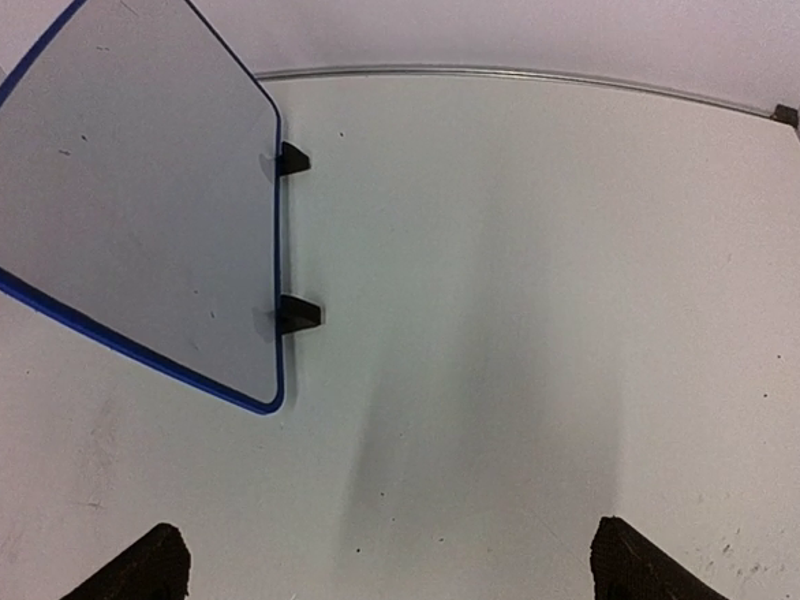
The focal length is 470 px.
> How far left or right of the fingertips is the whiteboard near column 122, row 185?
Left 5.4 inches
> By how much should the gripper move forward to bring its tips level with the whiteboard near column 122, row 185?
~5.9 inches
